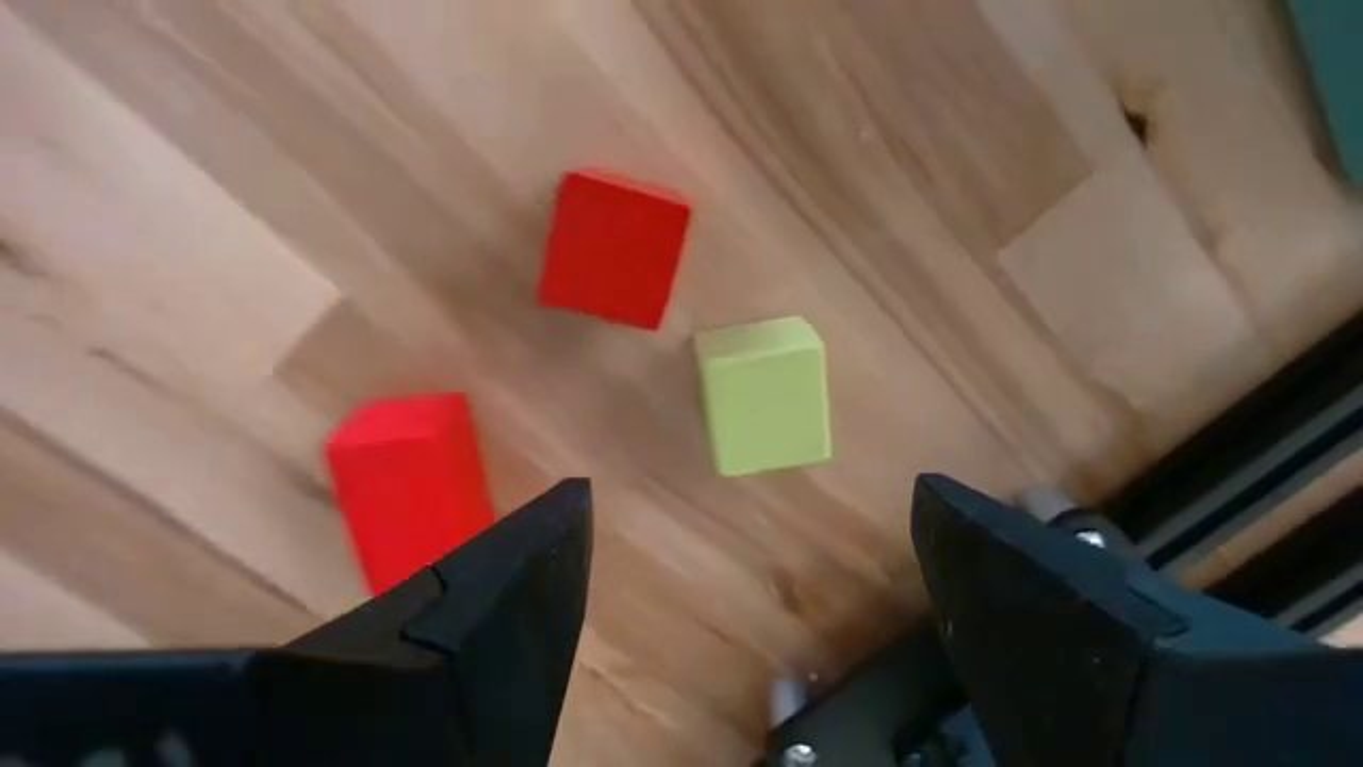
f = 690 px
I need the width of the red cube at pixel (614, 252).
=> ~2.8 centimetres
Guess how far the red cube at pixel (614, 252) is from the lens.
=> ~14.9 centimetres
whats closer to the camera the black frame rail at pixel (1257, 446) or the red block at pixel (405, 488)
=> The red block
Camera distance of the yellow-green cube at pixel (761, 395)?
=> ~16.2 centimetres
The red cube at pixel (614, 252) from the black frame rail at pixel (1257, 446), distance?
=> ~18.7 centimetres
